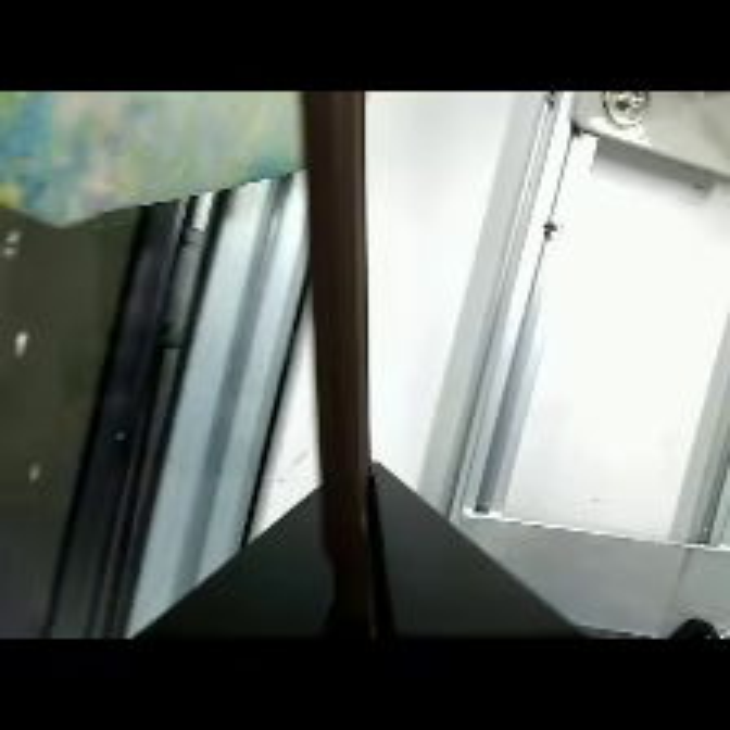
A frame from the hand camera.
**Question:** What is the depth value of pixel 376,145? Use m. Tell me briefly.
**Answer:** Along the camera's viewing axis, pixel 376,145 is 0.303 m out.

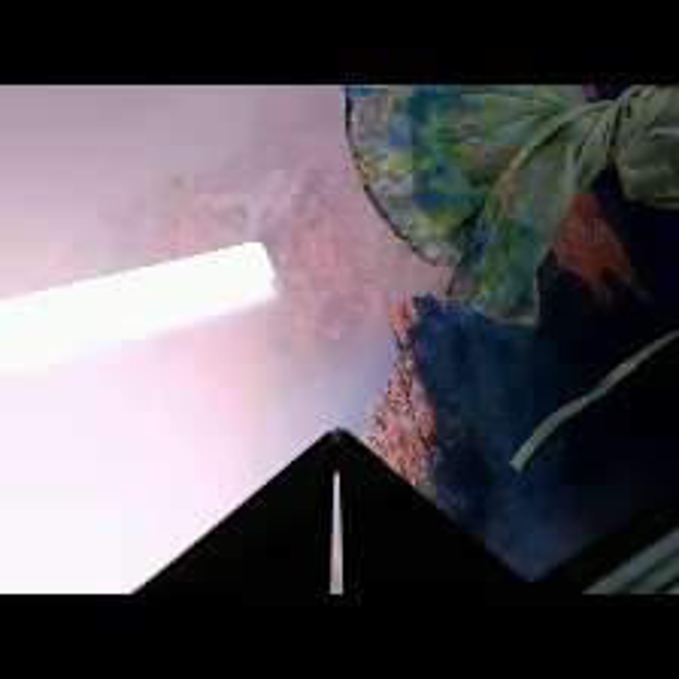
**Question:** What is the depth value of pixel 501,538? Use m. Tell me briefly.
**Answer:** Along the camera's viewing axis, pixel 501,538 is 0.589 m out.

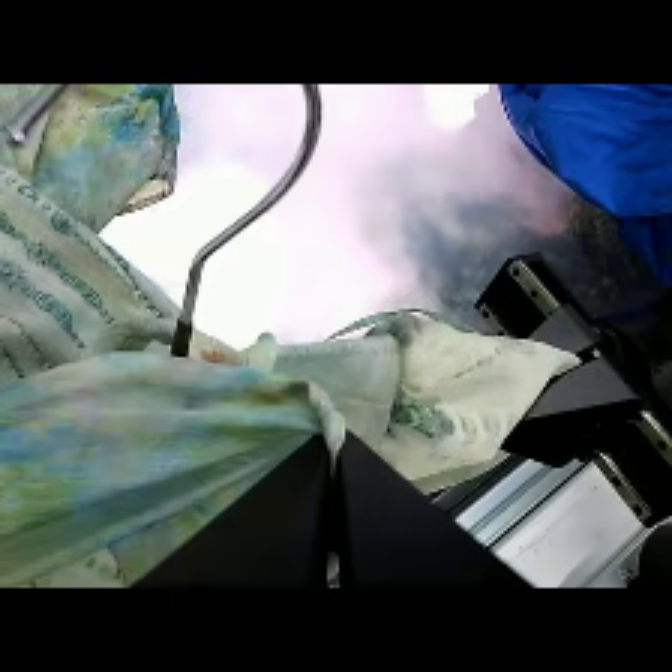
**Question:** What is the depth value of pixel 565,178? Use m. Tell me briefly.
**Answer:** Along the camera's viewing axis, pixel 565,178 is 0.710 m out.

